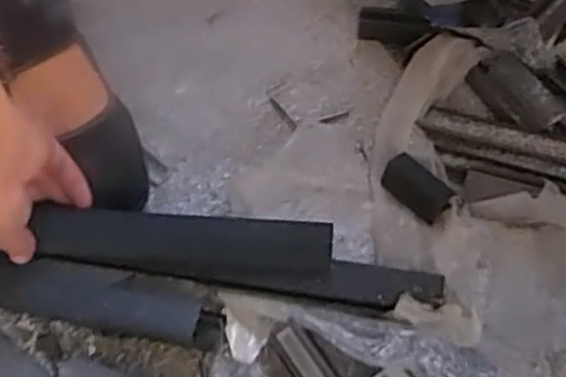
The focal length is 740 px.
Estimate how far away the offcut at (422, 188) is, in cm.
58.6
